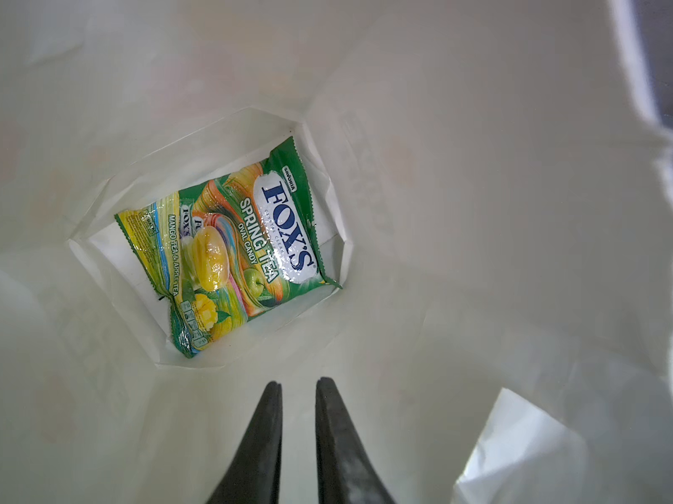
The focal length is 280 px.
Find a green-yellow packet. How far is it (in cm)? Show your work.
Position in the image: (224, 245)
Endpoints: (152, 286), (313, 215)
Span in pixels = √((313 - 152)² + (286 - 215)²) = 176 px
Real span ≈ 15.0 cm
Distance from the camera = focal length · real span / span in pixels = 280 · 15.0 / 176 = 23.9 cm
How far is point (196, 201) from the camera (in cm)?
25.1
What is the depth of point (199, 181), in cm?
25.4
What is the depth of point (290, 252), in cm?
26.8
